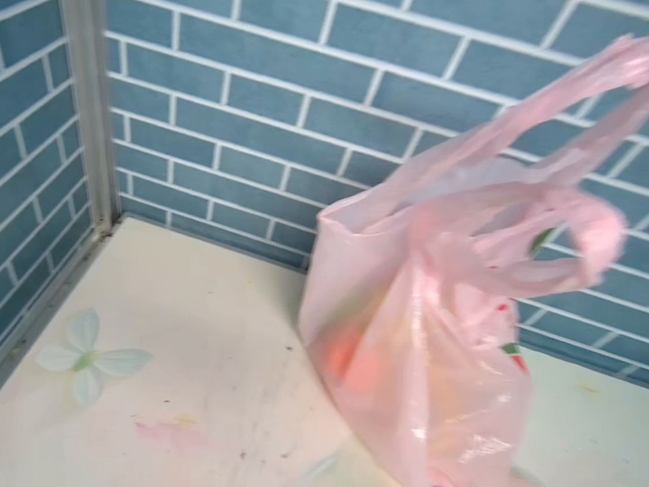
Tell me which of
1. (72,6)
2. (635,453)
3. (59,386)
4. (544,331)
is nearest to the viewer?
(59,386)

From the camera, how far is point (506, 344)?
15.54 inches

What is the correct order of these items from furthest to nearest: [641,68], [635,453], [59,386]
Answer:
[635,453], [59,386], [641,68]

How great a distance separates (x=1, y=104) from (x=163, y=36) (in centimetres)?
18.2

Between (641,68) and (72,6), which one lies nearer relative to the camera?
(641,68)

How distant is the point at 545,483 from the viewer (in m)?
0.460

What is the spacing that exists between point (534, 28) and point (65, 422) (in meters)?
0.541

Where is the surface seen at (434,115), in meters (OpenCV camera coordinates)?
(0.104, -0.120, 0.453)

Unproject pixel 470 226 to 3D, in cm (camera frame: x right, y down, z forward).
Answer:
(10.2, -0.9, 32.6)

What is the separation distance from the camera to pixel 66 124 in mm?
425

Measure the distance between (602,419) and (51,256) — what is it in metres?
0.729

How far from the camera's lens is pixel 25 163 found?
37.1 centimetres

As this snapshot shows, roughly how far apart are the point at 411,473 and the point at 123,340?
1.050 feet

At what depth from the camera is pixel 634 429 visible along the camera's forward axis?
56.0 centimetres

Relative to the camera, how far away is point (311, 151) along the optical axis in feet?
1.599

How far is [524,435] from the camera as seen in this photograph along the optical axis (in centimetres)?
49.5

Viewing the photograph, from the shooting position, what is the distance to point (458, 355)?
362 mm

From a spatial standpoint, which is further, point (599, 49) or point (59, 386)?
point (599, 49)

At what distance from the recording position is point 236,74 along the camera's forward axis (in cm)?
43.7

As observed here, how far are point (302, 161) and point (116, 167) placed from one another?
0.872 feet

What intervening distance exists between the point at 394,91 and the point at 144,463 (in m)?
0.425

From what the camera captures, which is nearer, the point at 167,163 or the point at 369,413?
the point at 369,413

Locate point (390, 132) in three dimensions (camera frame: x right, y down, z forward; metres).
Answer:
(0.063, -0.110, 0.467)
